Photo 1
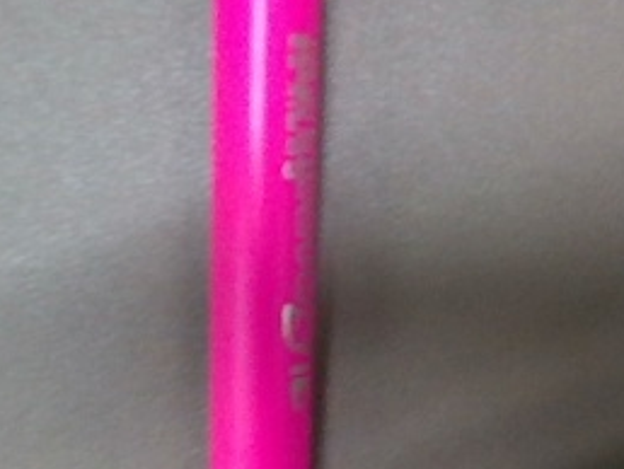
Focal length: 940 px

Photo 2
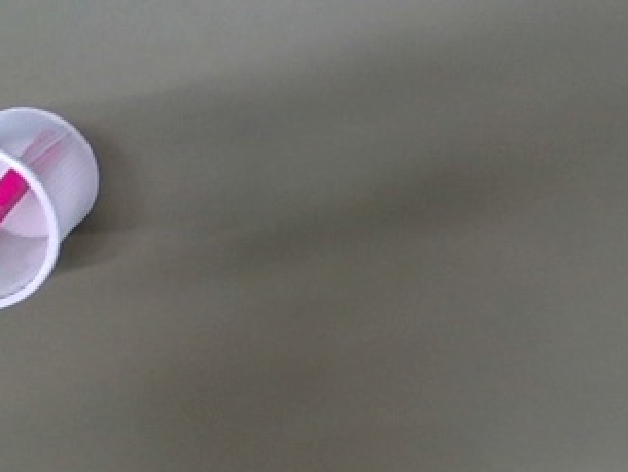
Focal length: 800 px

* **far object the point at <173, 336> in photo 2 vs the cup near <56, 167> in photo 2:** the point at <173, 336> in photo 2
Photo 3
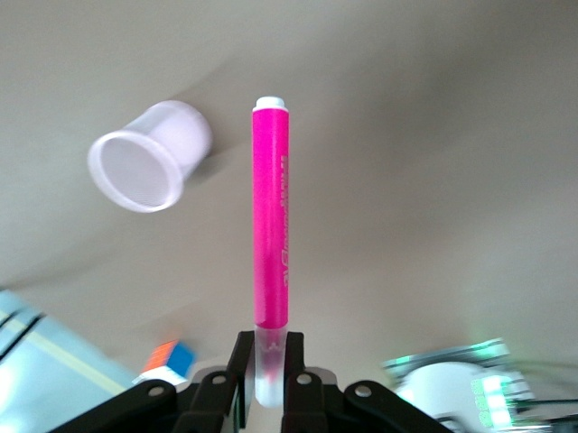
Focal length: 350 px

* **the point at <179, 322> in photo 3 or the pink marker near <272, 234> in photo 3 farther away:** the point at <179, 322> in photo 3
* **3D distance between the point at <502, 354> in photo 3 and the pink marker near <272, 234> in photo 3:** 596 mm
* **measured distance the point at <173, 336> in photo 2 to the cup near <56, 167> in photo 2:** 149 mm
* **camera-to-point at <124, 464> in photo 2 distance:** 552 mm
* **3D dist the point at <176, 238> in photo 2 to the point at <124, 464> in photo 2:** 173 mm
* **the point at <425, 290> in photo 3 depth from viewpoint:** 508 mm
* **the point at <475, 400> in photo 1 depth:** 148 mm
